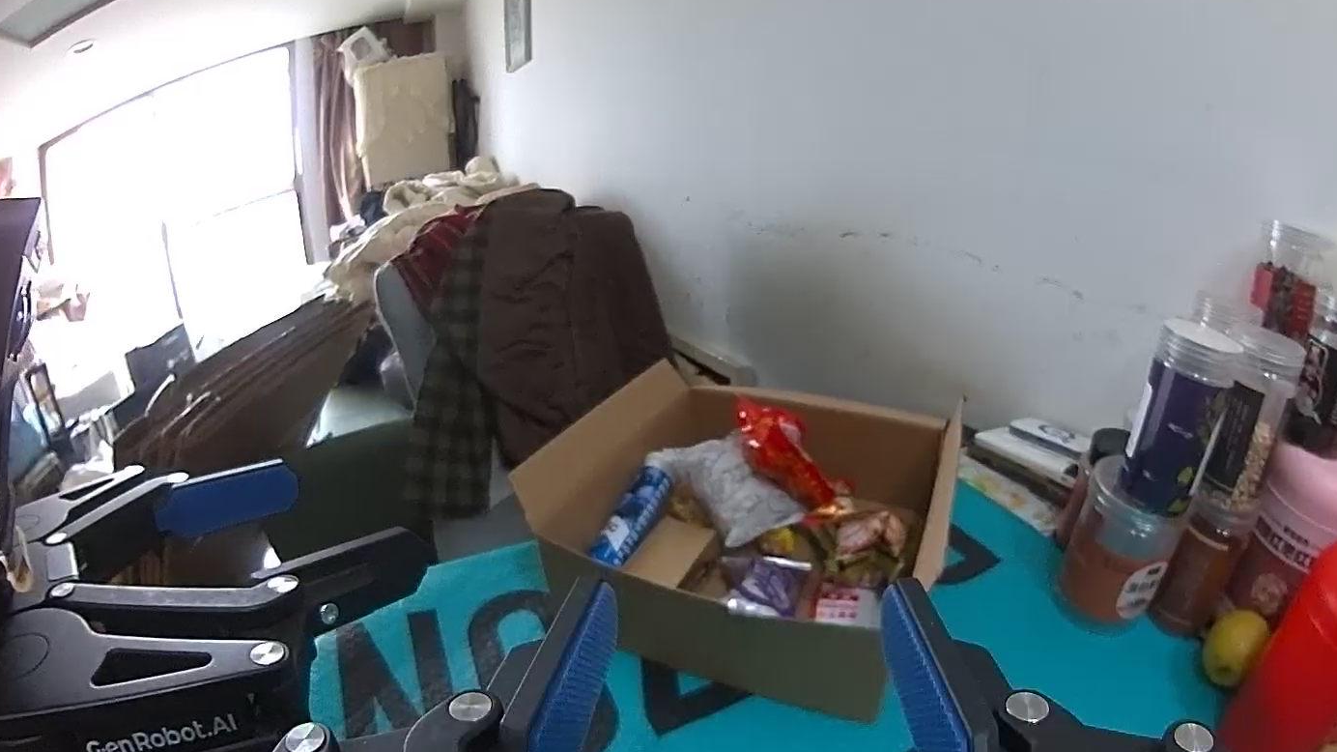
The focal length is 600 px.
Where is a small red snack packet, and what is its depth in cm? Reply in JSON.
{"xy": [769, 431], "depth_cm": 41.7}
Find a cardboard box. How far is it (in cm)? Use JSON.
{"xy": [897, 457], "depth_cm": 48.9}
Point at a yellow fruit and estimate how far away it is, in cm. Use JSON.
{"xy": [1236, 641], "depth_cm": 28.7}
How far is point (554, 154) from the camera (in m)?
1.580
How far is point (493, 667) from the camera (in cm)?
35.3
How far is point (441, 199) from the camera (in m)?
1.868
